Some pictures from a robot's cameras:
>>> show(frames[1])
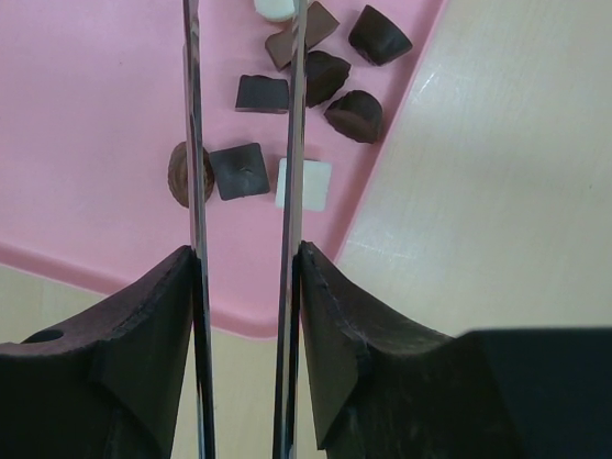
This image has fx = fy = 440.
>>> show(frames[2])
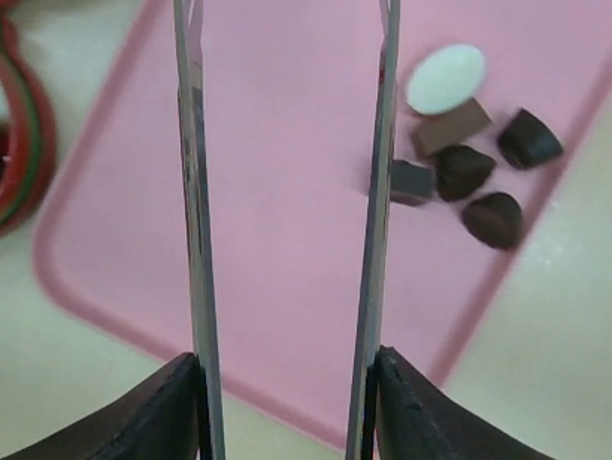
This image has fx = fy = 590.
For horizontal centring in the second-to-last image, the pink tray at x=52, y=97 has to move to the right.
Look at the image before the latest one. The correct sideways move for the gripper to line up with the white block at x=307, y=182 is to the right.
